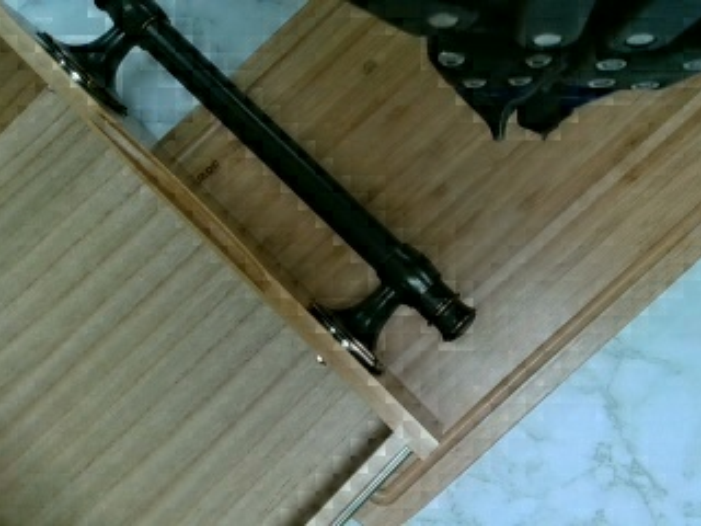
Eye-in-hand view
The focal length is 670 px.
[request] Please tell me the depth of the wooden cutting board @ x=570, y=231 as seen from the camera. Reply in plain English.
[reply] Looks like 41.9 centimeters.
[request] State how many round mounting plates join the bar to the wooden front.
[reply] There are two mounting plates.
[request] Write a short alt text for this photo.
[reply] An open wooden drawer with a dark bar pull sits over a wooden board on a pale marbled surface, with a black gripper at the top.
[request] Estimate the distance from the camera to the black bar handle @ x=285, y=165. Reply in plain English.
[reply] 38.6 centimeters or so.
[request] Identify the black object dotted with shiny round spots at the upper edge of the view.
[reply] It is part of the robot's gripper.
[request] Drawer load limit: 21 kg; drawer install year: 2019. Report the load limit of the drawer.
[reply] 21 kg
